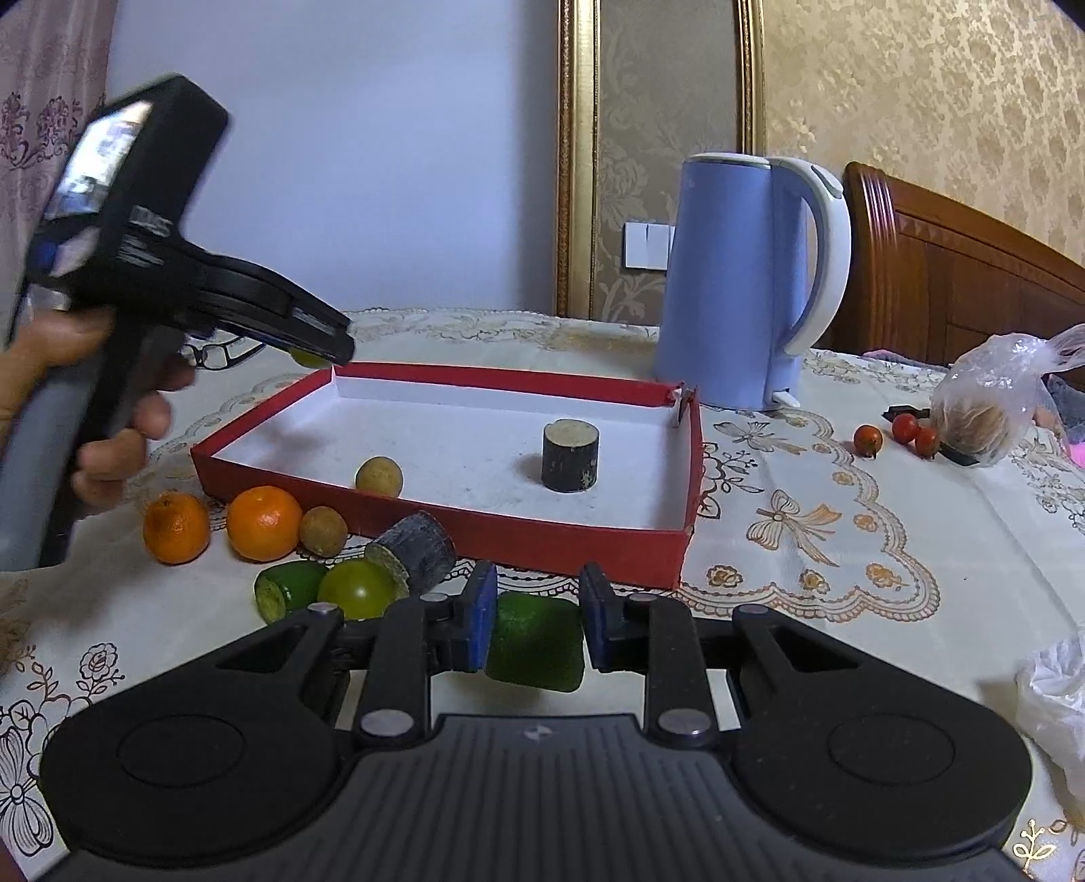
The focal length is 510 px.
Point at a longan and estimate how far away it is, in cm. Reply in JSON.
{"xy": [378, 477], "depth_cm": 28.0}
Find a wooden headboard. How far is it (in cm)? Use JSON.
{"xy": [950, 272], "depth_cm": 82.3}
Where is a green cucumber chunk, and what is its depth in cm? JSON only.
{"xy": [536, 642], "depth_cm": 12.9}
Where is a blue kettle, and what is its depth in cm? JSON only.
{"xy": [753, 285], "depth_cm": 38.7}
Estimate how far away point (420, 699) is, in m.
0.062
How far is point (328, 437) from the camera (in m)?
0.372
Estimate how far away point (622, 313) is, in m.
0.965
